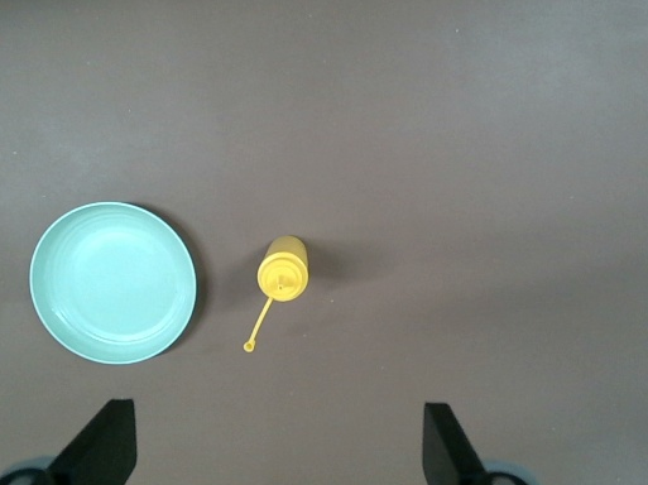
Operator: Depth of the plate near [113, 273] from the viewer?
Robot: Maybe 0.597 meters.
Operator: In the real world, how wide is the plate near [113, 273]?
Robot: roughly 0.197 meters
